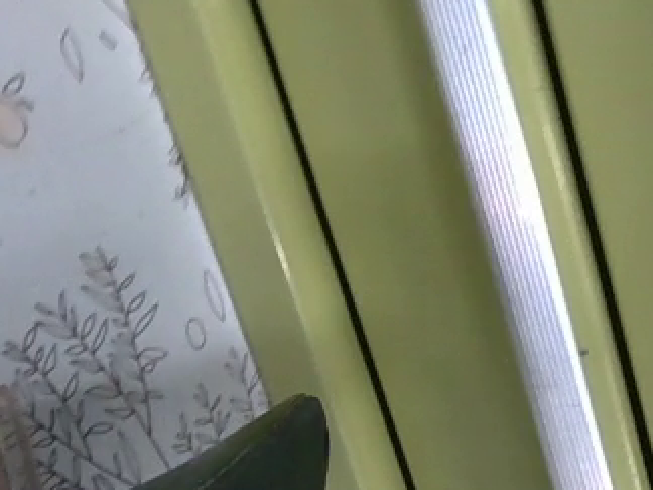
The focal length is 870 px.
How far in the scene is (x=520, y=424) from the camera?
20.0 centimetres

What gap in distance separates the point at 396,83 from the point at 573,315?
63 mm

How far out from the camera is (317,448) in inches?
5.74

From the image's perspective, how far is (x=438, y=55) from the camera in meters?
0.17

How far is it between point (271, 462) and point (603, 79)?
0.328 ft

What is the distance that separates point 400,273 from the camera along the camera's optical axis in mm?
204

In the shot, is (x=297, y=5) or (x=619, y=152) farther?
(x=297, y=5)

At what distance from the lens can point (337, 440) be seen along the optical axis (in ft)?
0.67

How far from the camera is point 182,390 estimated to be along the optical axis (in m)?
0.18

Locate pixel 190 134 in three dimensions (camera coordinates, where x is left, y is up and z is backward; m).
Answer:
(0.027, 0.023, -0.198)

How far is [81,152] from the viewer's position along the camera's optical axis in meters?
0.18

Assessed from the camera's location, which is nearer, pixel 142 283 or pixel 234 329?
pixel 142 283

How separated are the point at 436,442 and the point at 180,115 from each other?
0.10 meters

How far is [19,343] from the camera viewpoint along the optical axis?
15.5 centimetres

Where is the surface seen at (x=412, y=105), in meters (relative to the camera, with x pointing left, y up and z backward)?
(-0.019, 0.030, -0.192)

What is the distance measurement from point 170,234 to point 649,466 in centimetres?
11.8

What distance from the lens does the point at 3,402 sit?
0.15 m

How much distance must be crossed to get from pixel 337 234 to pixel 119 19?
2.50 inches

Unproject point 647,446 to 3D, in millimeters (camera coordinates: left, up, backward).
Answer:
(-74, -46, -189)

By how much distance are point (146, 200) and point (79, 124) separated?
2.0 cm
